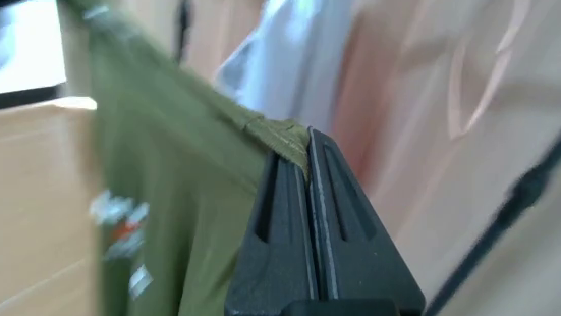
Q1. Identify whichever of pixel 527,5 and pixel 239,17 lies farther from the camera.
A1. Pixel 239,17

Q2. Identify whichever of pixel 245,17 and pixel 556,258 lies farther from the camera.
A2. Pixel 245,17

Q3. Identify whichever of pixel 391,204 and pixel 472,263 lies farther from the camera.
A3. Pixel 391,204

